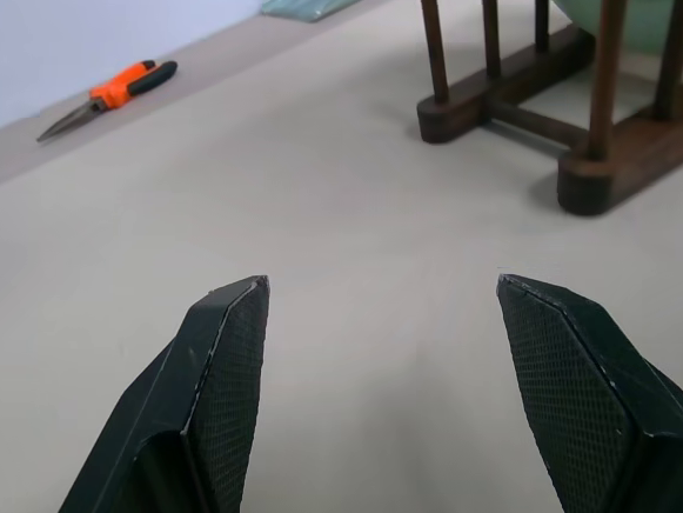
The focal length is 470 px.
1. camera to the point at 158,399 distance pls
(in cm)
About 6.3 cm
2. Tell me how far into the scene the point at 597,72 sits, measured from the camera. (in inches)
About 6.1 in
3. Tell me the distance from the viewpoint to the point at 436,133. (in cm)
About 24.0 cm
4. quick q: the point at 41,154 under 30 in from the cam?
Yes
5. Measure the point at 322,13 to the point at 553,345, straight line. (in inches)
About 19.9 in
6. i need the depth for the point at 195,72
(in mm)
About 465 mm
